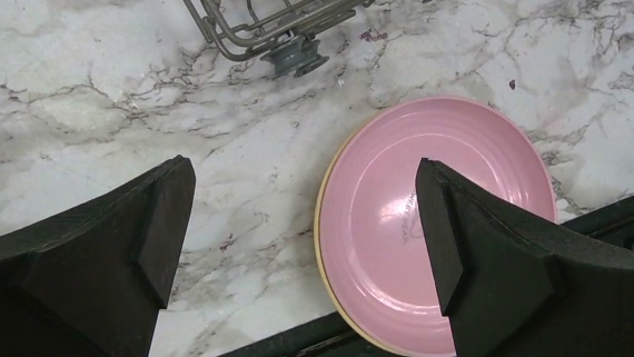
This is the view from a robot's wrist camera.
are your jaws left of the plain round pink plate located at (373, 259)?
=> Yes
i'm wondering: would 40 millimeters forward take the fingertips past the plain round pink plate located at (373, 259)?
=> No
